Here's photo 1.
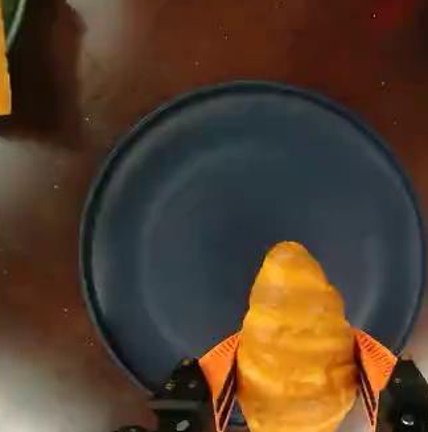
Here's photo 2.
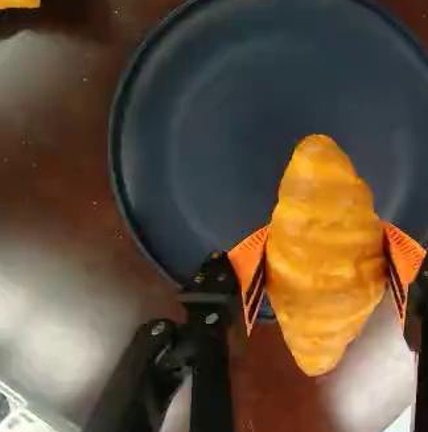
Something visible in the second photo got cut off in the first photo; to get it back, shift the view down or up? down
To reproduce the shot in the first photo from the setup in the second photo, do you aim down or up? up
